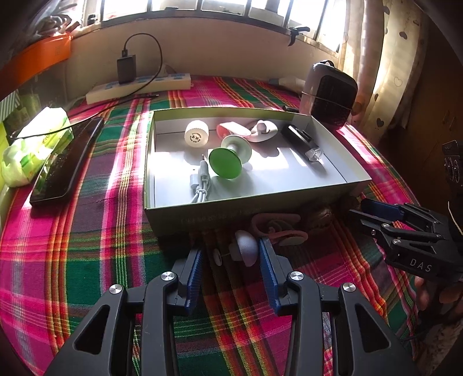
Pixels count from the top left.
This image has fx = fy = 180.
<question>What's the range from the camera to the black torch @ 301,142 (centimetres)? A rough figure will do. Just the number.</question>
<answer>22</answer>
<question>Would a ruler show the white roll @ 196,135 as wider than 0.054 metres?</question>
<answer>no</answer>
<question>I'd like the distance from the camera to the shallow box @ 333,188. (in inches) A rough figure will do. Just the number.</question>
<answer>6</answer>
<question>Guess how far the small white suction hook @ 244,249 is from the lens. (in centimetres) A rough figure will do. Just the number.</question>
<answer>11</answer>
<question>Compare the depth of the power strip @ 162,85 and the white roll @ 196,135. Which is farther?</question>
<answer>power strip</answer>
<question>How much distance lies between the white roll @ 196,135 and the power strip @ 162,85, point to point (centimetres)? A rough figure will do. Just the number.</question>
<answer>24</answer>
